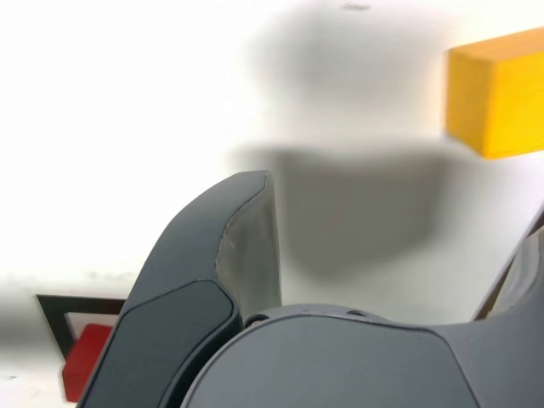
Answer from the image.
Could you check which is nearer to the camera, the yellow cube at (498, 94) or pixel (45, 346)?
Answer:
the yellow cube at (498, 94)
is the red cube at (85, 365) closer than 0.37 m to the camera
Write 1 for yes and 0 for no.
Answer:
1
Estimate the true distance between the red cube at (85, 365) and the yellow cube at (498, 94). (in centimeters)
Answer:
Close to 28.3 cm.
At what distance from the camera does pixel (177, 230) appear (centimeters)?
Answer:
That's 9.0 cm.
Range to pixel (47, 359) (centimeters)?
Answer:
The camera is 28.1 cm from pixel (47, 359).
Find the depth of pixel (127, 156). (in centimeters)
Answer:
The depth is 18.1 cm.
